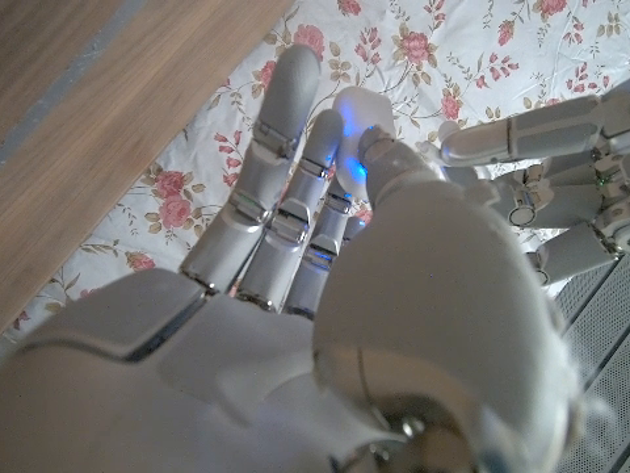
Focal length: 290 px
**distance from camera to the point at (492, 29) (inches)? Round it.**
~24 in

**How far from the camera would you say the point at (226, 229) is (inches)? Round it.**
~4 in

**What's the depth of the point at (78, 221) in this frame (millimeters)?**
~445 mm

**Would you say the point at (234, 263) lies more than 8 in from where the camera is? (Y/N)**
N

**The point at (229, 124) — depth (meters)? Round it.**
~0.55 m

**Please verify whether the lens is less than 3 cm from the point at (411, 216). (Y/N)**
N

